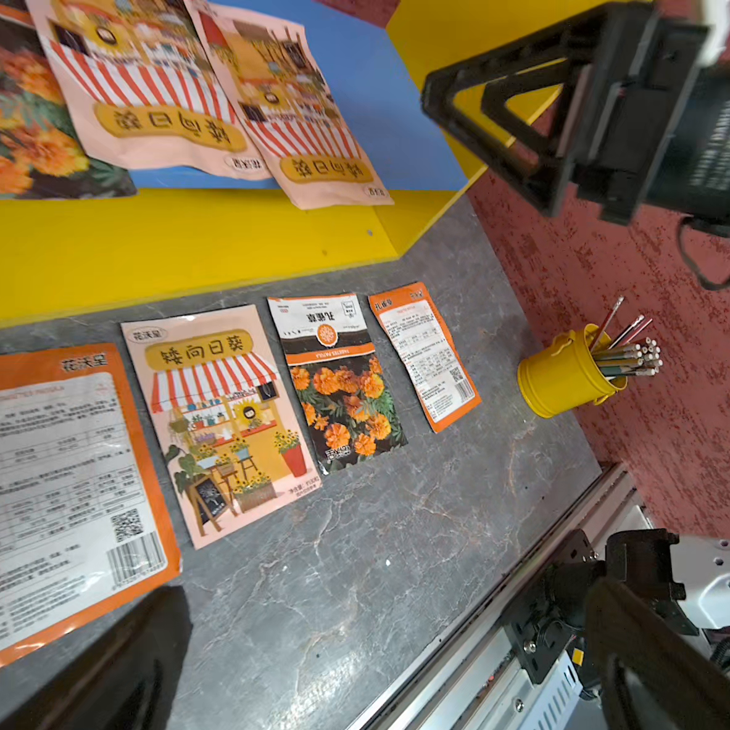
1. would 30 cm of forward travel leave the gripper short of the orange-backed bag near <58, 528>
no
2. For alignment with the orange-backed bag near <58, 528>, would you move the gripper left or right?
left
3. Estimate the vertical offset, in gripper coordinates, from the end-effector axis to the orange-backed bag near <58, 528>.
11.3 cm down
